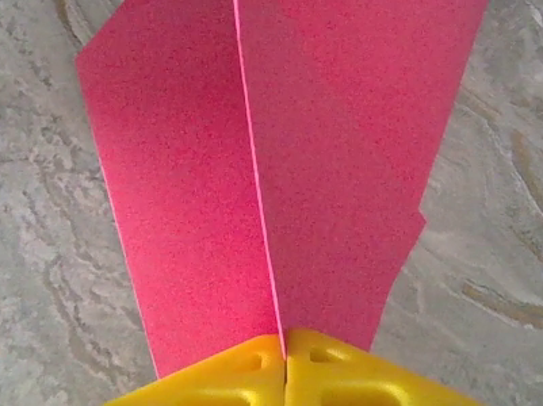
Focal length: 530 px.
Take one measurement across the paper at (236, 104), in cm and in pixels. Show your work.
Real size ≈ 9.5 cm
Edge pixels: (87, 104), (451, 104)
Size in pixels = 451 − 87 = 364 px
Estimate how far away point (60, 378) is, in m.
0.103
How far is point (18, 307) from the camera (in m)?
0.107
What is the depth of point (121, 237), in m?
0.117
